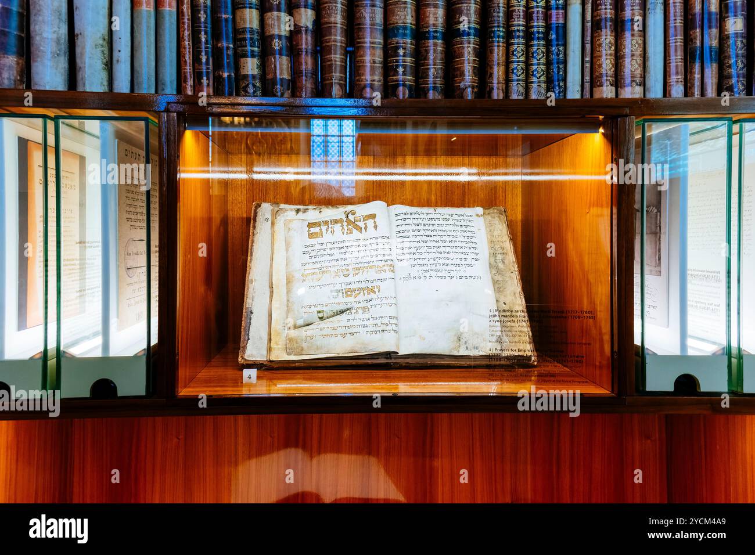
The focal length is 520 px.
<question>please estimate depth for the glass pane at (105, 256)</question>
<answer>around 35.6 inches</answer>
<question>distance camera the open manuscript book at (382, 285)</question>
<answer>around 39.7 inches</answer>
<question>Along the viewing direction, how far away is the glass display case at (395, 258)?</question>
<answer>around 40.4 inches</answer>
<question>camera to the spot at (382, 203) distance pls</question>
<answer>around 41.8 inches</answer>
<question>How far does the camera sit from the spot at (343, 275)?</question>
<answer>around 39.9 inches</answer>
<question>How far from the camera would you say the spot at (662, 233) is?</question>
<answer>around 36.4 inches</answer>
